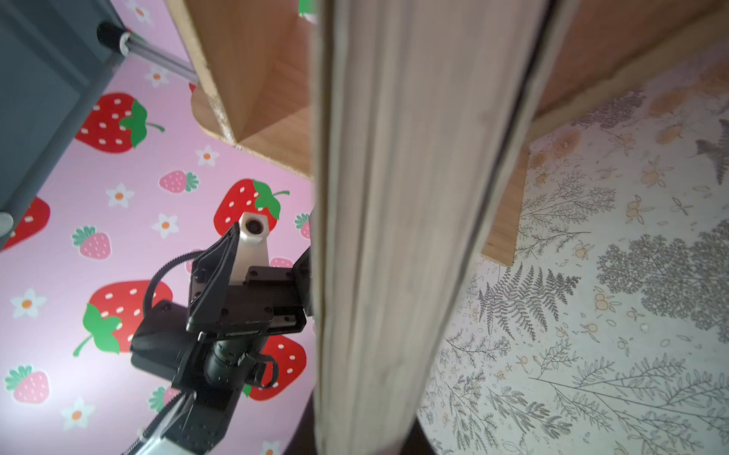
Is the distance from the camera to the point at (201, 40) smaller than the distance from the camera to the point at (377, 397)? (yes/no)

No

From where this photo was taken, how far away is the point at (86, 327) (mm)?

I'd estimate 622 millimeters.

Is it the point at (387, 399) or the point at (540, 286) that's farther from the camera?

That would be the point at (540, 286).

